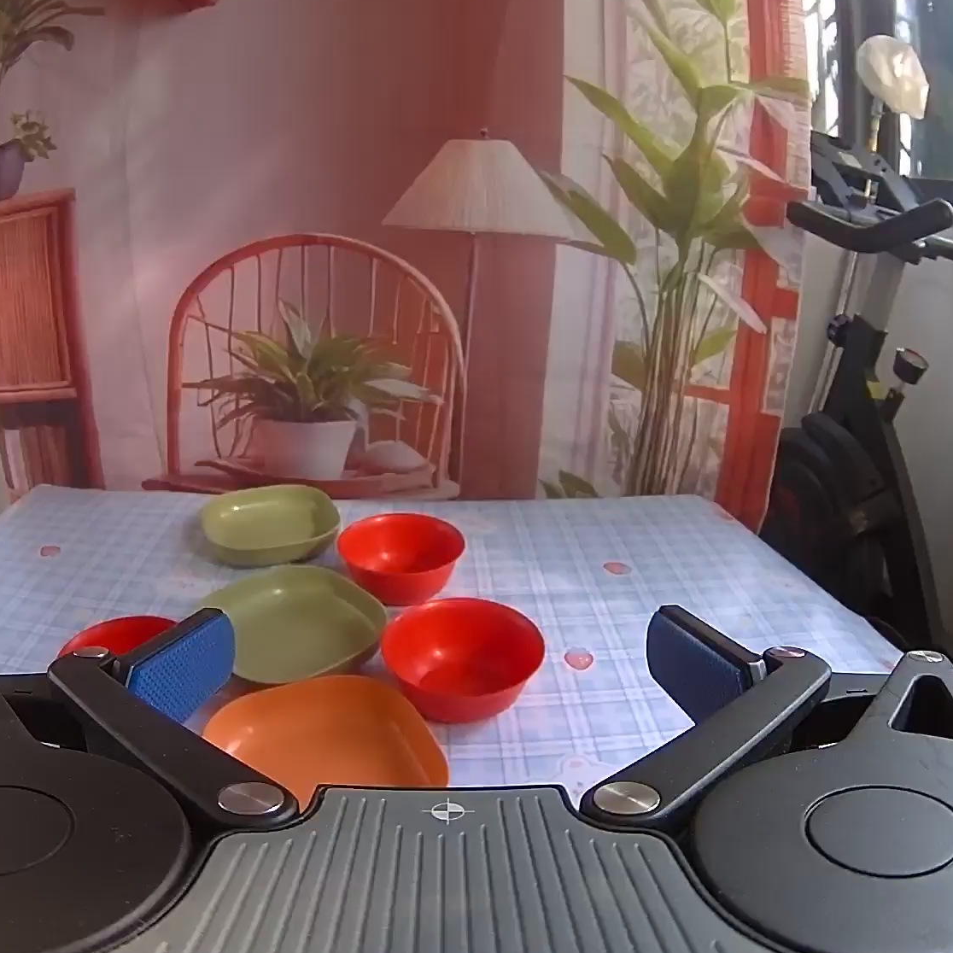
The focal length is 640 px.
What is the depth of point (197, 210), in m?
0.752
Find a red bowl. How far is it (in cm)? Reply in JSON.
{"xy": [462, 657], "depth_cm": 49.9}
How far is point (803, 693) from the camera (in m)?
0.073
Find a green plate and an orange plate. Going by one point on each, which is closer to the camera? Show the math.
Green plate: at (267, 526), depth: about 70.5 cm
Orange plate: at (339, 730), depth: about 41.0 cm
Compare the depths: 41.0 < 70.5
Closer: orange plate
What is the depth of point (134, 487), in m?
0.893
